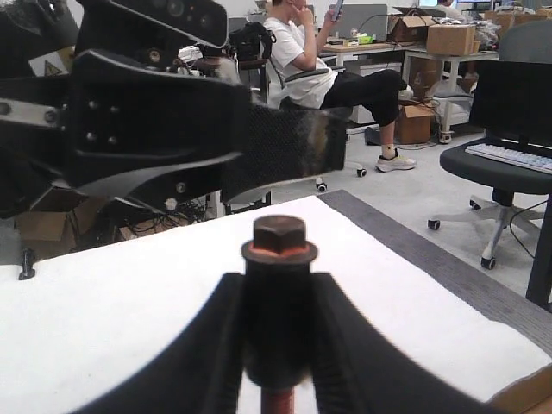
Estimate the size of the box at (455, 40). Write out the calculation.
Actual size ≈ 28.9 cm
Edges: (428, 40), (474, 40)
Size in the image = 474 - 428 = 46 px
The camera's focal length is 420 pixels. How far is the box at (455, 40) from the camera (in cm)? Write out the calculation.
Distance from the camera = focal length × actual size / size in the image = 420 × 28.9 / 46 = 263.9 cm
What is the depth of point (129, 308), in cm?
56.7
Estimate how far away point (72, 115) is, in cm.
15.8
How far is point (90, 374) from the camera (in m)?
0.47
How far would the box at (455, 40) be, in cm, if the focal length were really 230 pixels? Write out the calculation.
Distance from the camera = focal length × actual size / size in the image = 230 × 28.9 / 46 = 144.5 cm
